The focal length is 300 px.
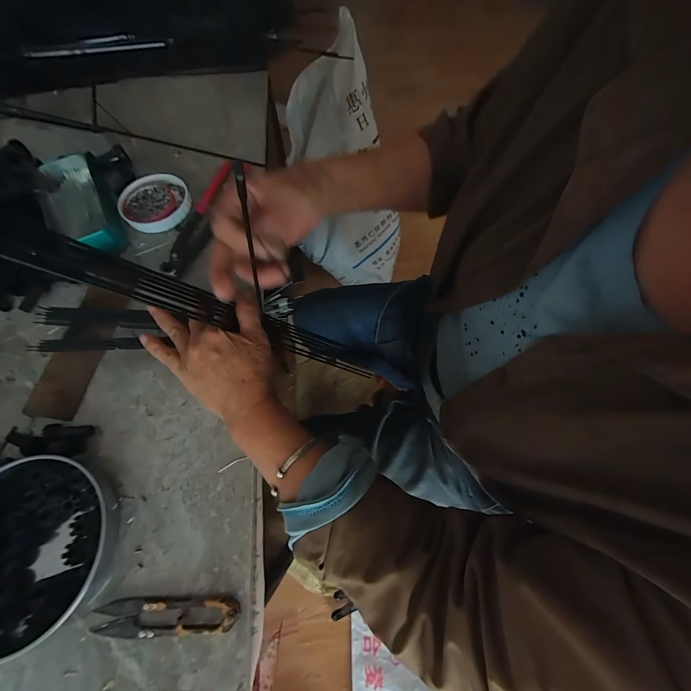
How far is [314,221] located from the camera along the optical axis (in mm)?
298

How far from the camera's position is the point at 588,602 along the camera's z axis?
131mm

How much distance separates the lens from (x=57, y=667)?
234 mm

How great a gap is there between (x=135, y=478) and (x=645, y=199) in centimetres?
42.3

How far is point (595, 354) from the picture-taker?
0.531 ft

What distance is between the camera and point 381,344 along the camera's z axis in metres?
0.567

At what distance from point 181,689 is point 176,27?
2.961 feet

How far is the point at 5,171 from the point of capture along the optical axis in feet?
1.378

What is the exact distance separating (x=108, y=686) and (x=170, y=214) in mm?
465

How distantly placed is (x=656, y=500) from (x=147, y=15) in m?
0.969

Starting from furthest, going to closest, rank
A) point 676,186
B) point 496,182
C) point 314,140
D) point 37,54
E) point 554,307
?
1. point 314,140
2. point 37,54
3. point 496,182
4. point 554,307
5. point 676,186

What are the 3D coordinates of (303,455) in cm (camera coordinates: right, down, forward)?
(-3.4, 8.9, 24.0)

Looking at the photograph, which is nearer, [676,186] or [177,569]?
[676,186]

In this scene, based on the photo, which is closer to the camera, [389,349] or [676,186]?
[676,186]

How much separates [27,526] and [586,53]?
1.692 ft

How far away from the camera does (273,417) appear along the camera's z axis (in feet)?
0.838

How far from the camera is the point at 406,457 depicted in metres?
0.454

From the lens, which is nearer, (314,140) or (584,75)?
(584,75)

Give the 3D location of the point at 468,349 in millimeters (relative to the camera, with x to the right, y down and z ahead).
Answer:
(126, 4, 304)

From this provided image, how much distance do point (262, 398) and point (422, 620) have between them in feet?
0.617

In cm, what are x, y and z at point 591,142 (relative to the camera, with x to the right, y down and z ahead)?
(11.4, -9.5, 13.7)

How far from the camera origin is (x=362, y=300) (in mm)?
589

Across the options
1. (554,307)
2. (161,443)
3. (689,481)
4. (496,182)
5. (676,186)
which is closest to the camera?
(689,481)
